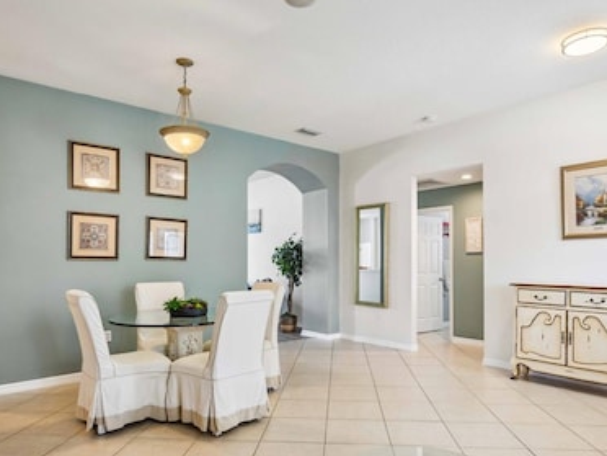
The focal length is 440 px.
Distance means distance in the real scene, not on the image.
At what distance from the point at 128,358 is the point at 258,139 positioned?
11.6 feet

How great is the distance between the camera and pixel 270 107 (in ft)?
16.1

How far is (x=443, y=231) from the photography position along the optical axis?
25.9 feet

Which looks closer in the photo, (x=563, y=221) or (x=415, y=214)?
(x=563, y=221)

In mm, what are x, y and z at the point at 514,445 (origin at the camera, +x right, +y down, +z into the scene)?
(1352, 1393, 2719)

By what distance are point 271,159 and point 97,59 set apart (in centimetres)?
269

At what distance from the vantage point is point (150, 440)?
2846mm

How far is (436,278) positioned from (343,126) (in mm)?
3449

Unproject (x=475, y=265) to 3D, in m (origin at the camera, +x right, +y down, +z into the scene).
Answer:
(2.52, 0.57, 6.39)

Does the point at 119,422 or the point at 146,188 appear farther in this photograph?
the point at 146,188

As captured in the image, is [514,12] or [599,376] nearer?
[514,12]

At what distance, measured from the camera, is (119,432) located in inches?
117

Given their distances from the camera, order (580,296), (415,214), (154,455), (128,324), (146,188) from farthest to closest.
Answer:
(415,214) → (146,188) → (580,296) → (128,324) → (154,455)

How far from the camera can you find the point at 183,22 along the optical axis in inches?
125

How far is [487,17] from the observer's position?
313cm

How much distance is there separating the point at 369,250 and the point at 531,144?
2.58 metres

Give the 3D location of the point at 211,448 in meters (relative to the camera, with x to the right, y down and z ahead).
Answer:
(-0.58, 1.40, 2.70)

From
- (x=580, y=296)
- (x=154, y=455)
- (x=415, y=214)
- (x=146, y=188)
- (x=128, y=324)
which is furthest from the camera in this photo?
(x=415, y=214)

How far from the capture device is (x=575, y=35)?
334 cm

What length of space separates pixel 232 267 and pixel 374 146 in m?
2.73

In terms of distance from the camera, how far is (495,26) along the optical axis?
326cm

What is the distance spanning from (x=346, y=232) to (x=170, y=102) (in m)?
3.24

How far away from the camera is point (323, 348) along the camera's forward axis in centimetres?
589
